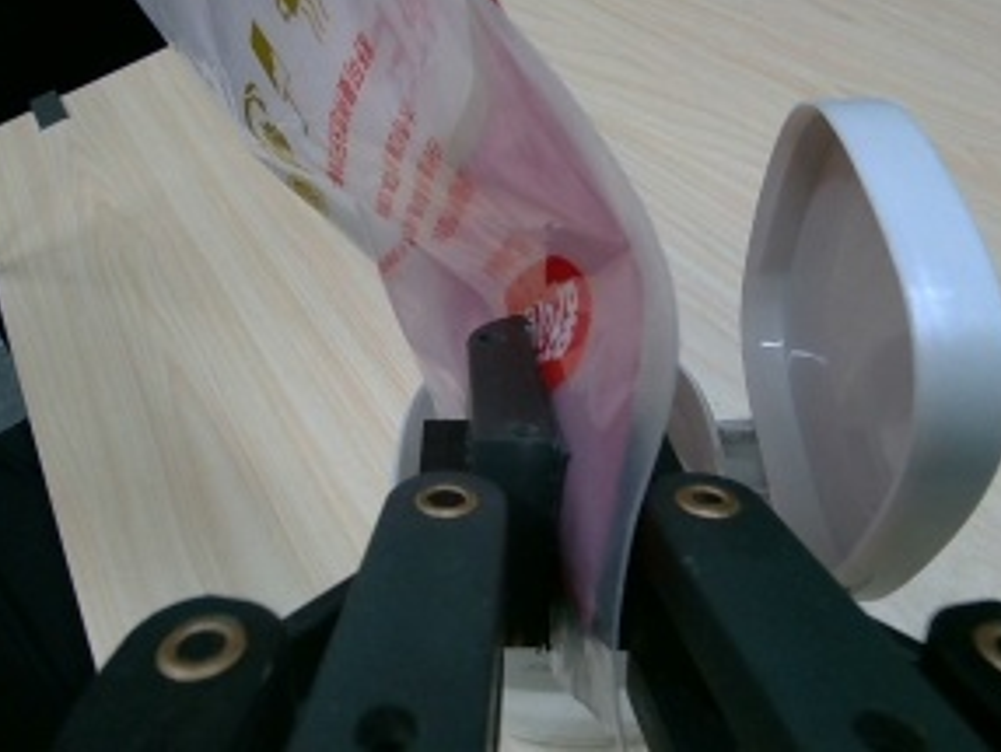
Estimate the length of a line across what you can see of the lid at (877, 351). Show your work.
Real size: about 7.3 cm
Edge pixels: (836, 104), (914, 573)
Size in pixels = sqrt((914 - 836)^2 + (573 - 104)^2) = 475 px
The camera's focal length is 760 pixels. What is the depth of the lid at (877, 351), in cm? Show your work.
Depth = focal length * real size / size in pixels = 760 * 7.3 / 475 = 11.7 cm
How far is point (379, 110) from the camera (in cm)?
12.2
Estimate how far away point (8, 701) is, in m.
0.348
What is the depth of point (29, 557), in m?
0.394
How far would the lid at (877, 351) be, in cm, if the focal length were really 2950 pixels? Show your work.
Depth = focal length * real size / size in pixels = 2950 * 7.3 / 475 = 45.3 cm
